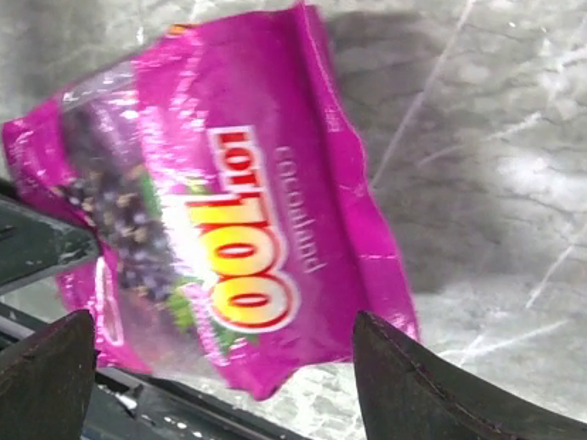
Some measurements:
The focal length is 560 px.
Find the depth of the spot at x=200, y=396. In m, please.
0.348 m
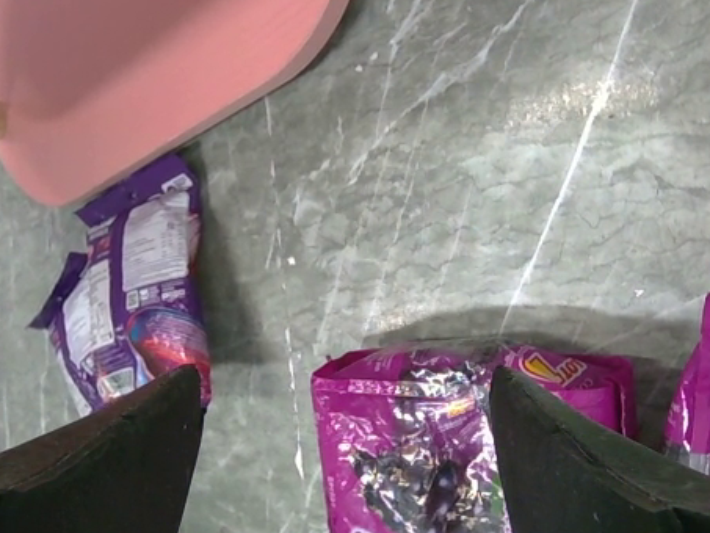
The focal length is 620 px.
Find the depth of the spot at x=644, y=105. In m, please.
0.253 m
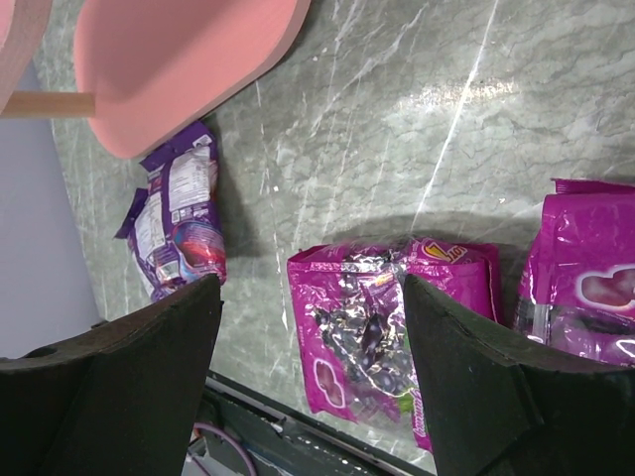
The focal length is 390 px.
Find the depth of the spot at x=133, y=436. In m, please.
0.082 m
